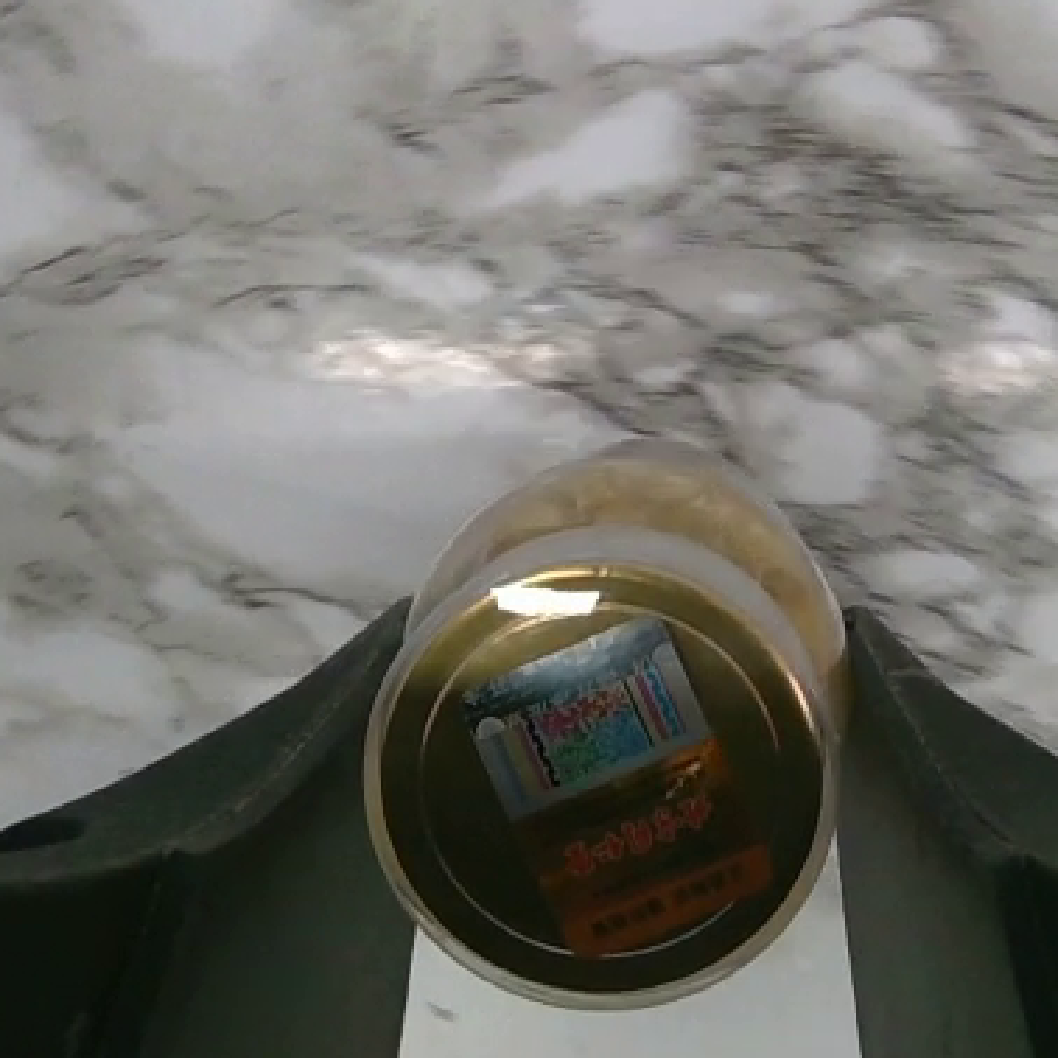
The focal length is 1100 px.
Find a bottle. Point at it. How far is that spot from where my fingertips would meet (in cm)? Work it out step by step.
Where the fingertips would meet: at (637, 627), depth ≈ 14.9 cm
Bottle: at (611, 701), depth ≈ 10.7 cm
Forward = object depth - fingertip depth = 10.7 - 14.9 = -4.2 cm
Right of the fingertips ≈ -0.1 cm
Down from the fingertips ≈ 0.2 cm
Distance = √(forward² + right² + down²) = √((-4.2)² + (-0.1)² + 0.2²) = 4.2 cm
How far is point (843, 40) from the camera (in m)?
0.213
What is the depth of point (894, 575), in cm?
22.2
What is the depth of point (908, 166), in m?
0.215
